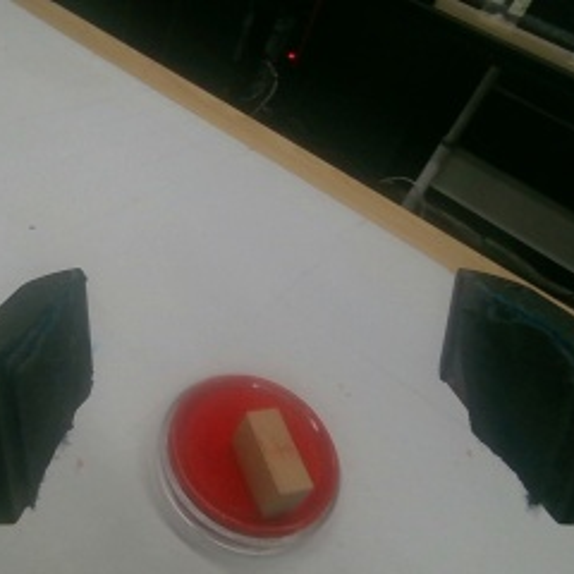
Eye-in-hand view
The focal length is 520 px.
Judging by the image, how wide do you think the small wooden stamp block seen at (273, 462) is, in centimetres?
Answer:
Around 2.3 cm, I'd say.
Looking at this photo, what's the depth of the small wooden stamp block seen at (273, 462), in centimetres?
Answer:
Close to 19.3 cm.
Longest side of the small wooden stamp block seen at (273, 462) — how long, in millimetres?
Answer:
I'd say 40 mm.
